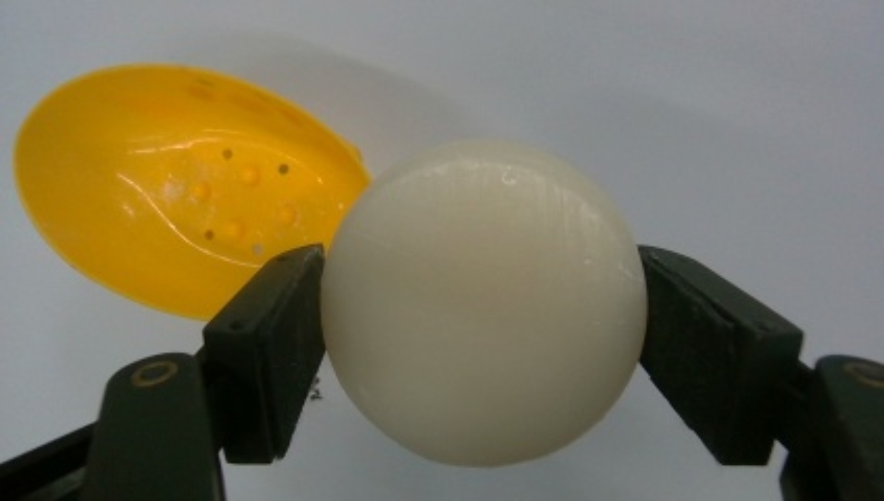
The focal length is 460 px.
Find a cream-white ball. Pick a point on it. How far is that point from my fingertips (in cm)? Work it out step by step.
Where the fingertips would meet: at (477, 276), depth ≈ 11.2 cm
Cream-white ball: at (486, 297), depth ≈ 7.4 cm
Forward = object depth - fingertip depth = 7.4 - 11.2 = -3.8 cm
Right of the fingertips ≈ -0.1 cm
Down from the fingertips ≈ 0.1 cm
Straight-line distance = √(forward² + right² + down²) = √((-3.8)² + (-0.1)² + 0.1²) = 3.8 cm
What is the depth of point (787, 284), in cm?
16.6
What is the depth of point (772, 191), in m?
0.167
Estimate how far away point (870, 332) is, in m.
0.161
